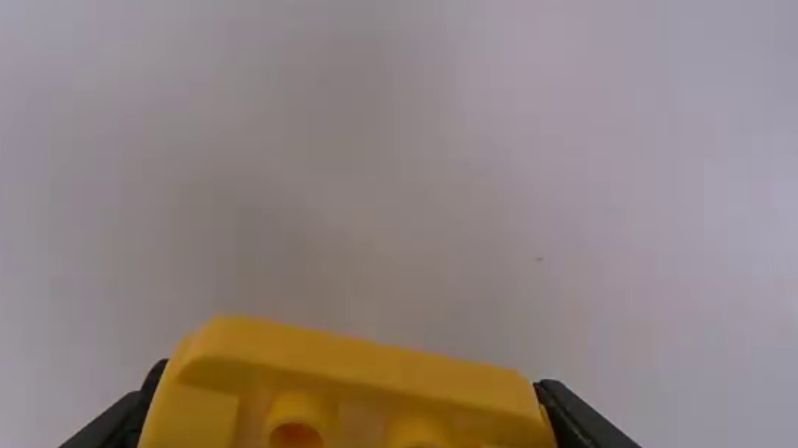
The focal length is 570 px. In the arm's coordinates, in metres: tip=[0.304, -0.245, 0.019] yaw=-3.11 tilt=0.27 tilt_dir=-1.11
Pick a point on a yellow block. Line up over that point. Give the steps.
Yellow block: pixel (352, 359)
Going straight down, the gripper lands at: (345, 417)
Error right in the image ≈ 0.003 m
Error up in the image ≈ 0.017 m
Image right, in the arm's axes = (cos(yaw), sin(yaw)) = (cos(-3.11), sin(-3.11)) = (-1.000, -0.032)
Image up, in the arm's axes = (-sin(yaw), cos(yaw)) = (0.032, -1.000)
Move = error right * image right + error up * image up = 0.003 * (-1.000, -0.032) + 0.017 * (0.032, -1.000) = (-0.002, -0.017) m
Target = tip + move = (0.304, -0.245) + (-0.002, -0.017) = (0.302, -0.262) m
Distance to move = sqrt((-0.002)^2 + (-0.017)^2) = 0.017 m
Lined up already (within 0.02 m)? 0.017 < 0.02, so yes
